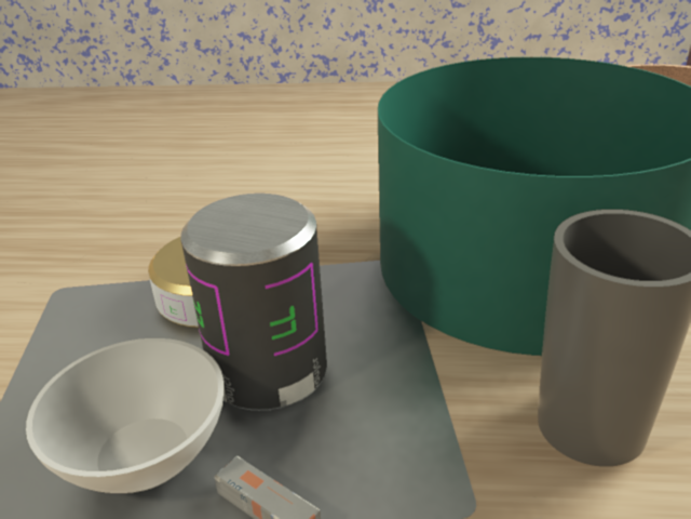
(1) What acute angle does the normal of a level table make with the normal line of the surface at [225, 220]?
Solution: 0°
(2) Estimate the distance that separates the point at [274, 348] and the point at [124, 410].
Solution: 97 mm
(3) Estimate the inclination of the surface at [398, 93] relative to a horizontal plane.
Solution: 90°
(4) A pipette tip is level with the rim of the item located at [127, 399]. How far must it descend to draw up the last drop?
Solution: 39 mm
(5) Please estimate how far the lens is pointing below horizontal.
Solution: 33°
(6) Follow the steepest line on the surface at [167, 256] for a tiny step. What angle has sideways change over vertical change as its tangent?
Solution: 90°
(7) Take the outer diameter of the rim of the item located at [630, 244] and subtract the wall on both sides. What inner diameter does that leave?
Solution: 60 mm
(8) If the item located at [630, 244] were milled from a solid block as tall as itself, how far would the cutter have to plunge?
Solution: 112 mm
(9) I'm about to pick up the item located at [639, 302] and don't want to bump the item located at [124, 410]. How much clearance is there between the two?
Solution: 168 mm
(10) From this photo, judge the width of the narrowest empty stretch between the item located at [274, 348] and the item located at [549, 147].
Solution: 72 mm
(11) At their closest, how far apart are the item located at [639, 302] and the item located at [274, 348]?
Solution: 123 mm
